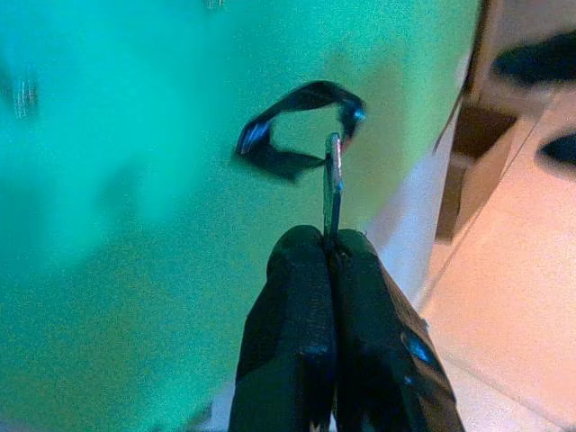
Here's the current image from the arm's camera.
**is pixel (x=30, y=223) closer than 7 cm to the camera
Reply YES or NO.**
NO

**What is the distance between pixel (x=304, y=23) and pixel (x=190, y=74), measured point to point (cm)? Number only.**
8.3

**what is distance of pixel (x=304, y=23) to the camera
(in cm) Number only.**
20.8

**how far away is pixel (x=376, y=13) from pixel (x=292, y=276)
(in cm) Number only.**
25.4

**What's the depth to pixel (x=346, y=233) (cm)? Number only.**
9.0

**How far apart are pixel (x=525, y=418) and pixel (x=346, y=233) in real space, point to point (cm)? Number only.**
94.4

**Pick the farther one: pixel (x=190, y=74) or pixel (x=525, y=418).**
pixel (x=525, y=418)

